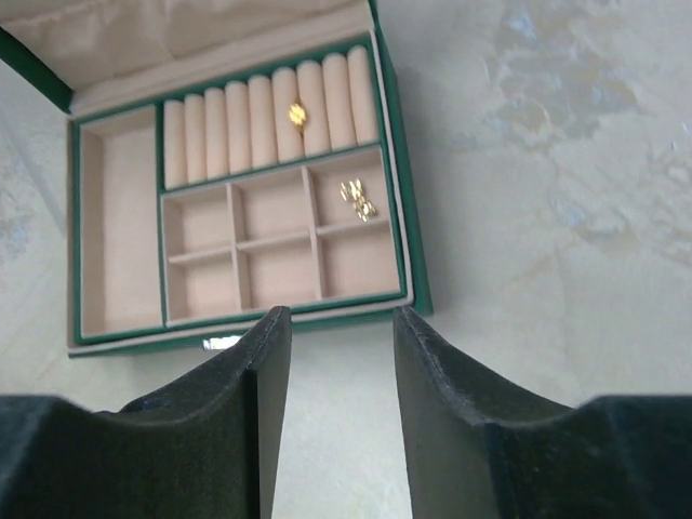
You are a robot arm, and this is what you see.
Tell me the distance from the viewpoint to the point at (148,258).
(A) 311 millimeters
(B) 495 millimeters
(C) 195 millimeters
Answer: A
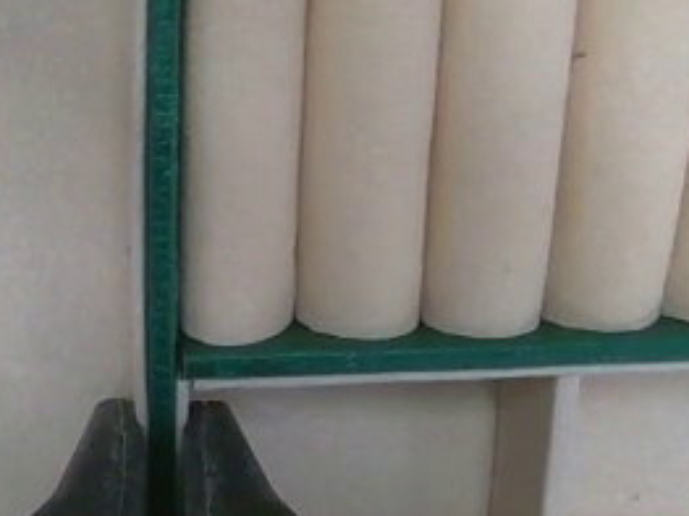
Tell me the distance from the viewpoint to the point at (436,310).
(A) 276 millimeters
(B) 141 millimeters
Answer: B
